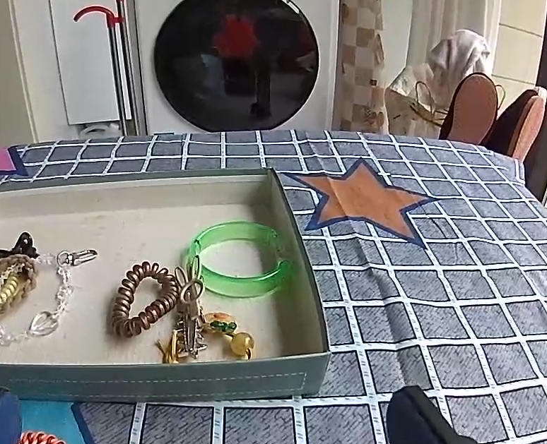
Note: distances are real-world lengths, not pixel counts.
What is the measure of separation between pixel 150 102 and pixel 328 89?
1.832 ft

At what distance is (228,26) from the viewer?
46.37 inches

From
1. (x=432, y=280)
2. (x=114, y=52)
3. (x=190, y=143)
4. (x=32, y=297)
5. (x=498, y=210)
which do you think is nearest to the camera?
(x=32, y=297)

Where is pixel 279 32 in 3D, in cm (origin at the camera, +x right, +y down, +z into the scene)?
(3.4, -56.2, 120.9)

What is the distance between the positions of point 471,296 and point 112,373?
0.26 metres

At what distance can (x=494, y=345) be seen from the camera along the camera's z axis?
0.857ft

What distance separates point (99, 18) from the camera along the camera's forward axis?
98.6 centimetres

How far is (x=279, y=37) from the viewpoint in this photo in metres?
1.22

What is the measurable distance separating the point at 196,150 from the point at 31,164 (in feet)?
0.66

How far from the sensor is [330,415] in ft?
0.71

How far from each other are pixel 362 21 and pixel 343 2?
0.09 m

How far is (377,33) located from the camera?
51.45 inches

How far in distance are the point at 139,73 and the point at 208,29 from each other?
0.821 ft

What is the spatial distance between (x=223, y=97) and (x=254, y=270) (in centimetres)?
107.6

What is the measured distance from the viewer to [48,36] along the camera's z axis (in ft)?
3.60

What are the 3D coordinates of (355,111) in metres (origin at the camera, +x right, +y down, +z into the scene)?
(0.285, -0.379, 1.443)

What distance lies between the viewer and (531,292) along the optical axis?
1.012ft

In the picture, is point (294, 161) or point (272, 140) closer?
point (294, 161)

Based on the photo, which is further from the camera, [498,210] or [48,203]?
[498,210]

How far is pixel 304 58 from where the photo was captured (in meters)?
1.27

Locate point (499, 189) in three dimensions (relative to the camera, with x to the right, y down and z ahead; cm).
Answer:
(26.6, -4.3, 46.1)

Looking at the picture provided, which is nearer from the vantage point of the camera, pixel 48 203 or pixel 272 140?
pixel 48 203

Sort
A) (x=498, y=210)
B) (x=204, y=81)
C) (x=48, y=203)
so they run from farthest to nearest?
(x=204, y=81) → (x=498, y=210) → (x=48, y=203)
